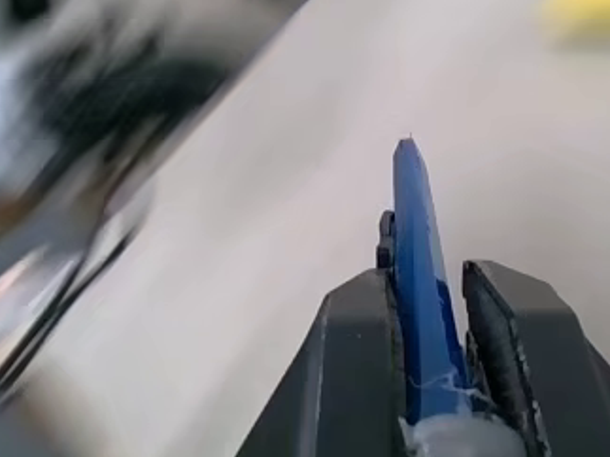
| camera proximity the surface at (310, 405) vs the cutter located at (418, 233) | The surface at (310, 405) |
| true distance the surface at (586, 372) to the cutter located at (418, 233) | 3.6cm |
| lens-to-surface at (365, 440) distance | 6.2cm |
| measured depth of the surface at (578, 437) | 6.0cm |
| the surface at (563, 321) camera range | 7.2cm |
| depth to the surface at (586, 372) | 6.6cm |
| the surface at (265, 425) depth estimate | 6.6cm |
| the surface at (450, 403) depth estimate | 6.6cm |
